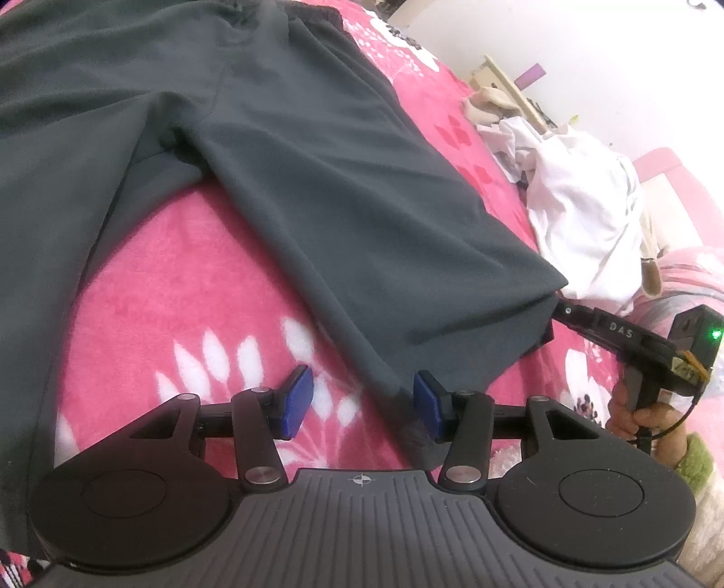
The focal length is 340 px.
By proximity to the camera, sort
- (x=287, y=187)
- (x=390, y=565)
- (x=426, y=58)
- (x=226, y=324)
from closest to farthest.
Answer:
(x=390, y=565) → (x=226, y=324) → (x=287, y=187) → (x=426, y=58)

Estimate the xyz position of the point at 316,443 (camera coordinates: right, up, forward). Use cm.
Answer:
(-2.1, -6.6, 14.6)

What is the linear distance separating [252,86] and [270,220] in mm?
134

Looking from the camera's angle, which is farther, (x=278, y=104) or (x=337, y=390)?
(x=278, y=104)

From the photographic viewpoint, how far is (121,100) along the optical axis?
128 millimetres

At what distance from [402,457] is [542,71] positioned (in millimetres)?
1592

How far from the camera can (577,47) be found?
0.968 metres

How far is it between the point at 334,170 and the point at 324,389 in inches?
4.74

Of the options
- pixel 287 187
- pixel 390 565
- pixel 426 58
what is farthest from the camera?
pixel 426 58

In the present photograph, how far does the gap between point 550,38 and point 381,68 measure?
52.60 inches

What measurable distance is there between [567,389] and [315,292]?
1.173 ft

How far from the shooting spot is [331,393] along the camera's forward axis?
6.34 inches

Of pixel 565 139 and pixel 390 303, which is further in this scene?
pixel 565 139

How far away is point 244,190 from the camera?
15.4 centimetres

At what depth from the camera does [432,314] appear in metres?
0.194

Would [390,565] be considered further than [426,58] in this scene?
No

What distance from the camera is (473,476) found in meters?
0.060

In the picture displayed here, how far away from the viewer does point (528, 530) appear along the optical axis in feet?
0.139

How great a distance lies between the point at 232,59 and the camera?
20.4 cm

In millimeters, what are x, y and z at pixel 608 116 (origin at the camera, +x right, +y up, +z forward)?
(1139, 850, 1078)

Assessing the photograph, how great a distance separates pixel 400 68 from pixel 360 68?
0.697 ft

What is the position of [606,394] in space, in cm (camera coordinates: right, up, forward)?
(41.0, -15.8, 44.4)

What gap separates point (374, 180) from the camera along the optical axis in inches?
8.63
